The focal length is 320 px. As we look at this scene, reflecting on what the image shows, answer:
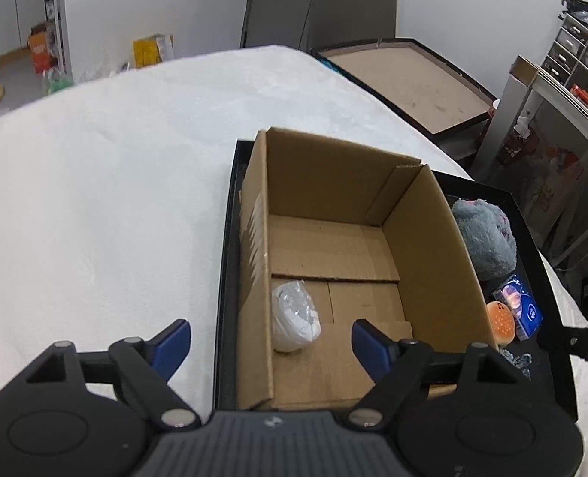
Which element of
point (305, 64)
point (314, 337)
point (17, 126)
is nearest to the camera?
point (314, 337)

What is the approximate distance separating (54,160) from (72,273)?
190 millimetres

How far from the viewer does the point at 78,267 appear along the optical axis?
9.67 inches

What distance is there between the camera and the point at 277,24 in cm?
126.1

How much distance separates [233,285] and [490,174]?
70.6 centimetres

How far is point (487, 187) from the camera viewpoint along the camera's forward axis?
411 mm

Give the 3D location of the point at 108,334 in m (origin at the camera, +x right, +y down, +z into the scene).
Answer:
(-0.148, 0.077, 0.217)

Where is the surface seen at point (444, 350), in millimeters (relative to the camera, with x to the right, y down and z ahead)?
(120, 87, 221)

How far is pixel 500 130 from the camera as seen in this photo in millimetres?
504

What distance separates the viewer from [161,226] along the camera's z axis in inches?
11.62

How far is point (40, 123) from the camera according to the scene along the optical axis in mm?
359

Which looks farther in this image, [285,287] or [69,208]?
[69,208]

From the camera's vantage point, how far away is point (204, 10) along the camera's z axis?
123.5 centimetres

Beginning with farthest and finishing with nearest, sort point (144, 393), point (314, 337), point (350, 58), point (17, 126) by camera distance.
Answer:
point (350, 58), point (17, 126), point (314, 337), point (144, 393)

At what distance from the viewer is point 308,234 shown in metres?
0.306

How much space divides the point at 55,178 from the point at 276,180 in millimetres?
273

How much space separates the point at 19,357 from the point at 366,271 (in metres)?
0.325

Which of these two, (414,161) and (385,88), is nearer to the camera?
(414,161)

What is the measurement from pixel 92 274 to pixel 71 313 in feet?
0.142

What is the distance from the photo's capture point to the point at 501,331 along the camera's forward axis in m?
0.266

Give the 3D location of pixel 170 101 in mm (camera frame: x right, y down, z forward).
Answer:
(-189, -216, 439)

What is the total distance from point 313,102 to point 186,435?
1.736 feet

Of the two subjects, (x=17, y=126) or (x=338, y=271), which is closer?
(x=338, y=271)
